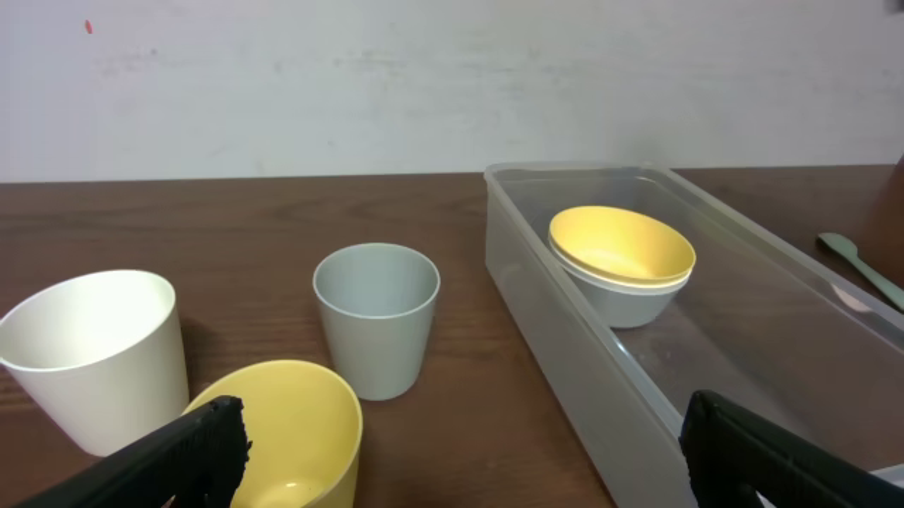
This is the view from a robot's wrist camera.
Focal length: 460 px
Input: how far sideways is the container at (x=757, y=337) from the tool tip
Output: Right: 22.9 cm
Input: In the wrist-mounted camera's picture, how far above or below the tool's aim does the yellow cup at (x=302, y=418) appear?
Output: Down: 10.5 cm
Input: Along the gripper's pointing direction, how far is the fingertip plane from the yellow bowl at (x=613, y=240)?
Output: 31.4 cm
Input: Identify whether the yellow bowl at (x=613, y=240) is left or right of the gripper in the image.
Output: Right
Input: left or right to line up w/ the yellow cup at (x=302, y=418)?
Output: Left
Input: How far does the white cup at (x=375, y=277) sit to either side of the jaws?
Output: Left: 5.5 cm
